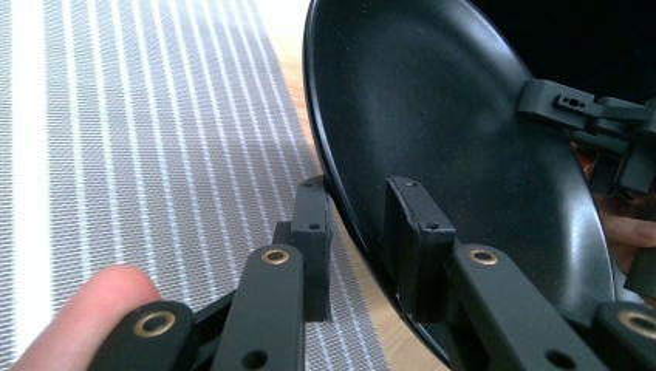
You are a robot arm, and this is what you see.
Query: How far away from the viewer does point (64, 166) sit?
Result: I'd say 16.0 cm.
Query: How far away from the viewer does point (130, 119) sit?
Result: I'd say 18.8 cm.
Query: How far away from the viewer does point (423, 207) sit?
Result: I'd say 8.5 cm.
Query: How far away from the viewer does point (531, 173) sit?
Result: I'd say 21.0 cm.
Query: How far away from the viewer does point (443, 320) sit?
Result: I'd say 7.7 cm.
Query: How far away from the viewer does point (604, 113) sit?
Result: I'd say 20.2 cm.
